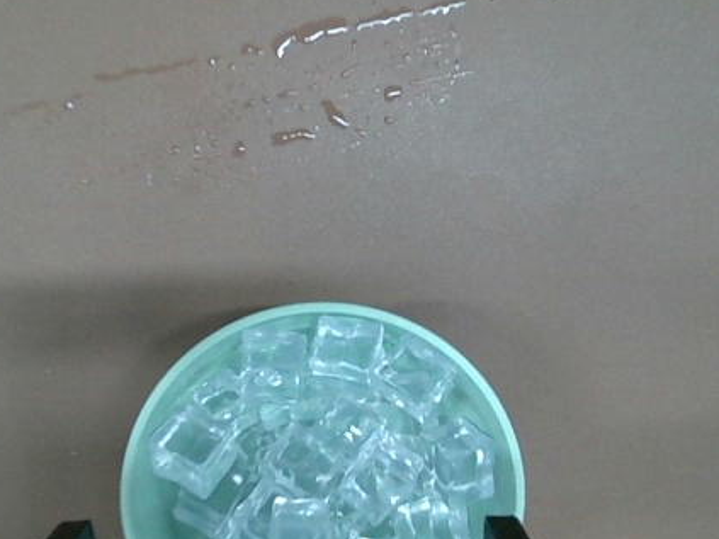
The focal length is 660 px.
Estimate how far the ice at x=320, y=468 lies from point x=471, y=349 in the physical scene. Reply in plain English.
The direct distance between point x=471, y=349 and the ice at x=320, y=468 works out to 8.0 centimetres.

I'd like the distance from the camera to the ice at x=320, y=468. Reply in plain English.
Relative to the camera, the ice at x=320, y=468 sits at a depth of 23.5 centimetres.

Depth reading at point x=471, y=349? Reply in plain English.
In this image, the depth of point x=471, y=349 is roughly 27.1 centimetres.

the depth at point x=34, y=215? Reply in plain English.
Measured from the camera, point x=34, y=215 is 25.6 centimetres away.

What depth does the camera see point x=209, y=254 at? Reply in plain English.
The camera sees point x=209, y=254 at a depth of 26.2 centimetres.

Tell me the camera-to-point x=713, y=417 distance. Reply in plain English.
From where the picture was taken, point x=713, y=417 is about 27.8 centimetres away.

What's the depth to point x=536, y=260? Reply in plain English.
Point x=536, y=260 appears at a camera distance of 26.9 centimetres.

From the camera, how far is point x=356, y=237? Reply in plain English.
Point x=356, y=237 is at a depth of 26.4 centimetres.

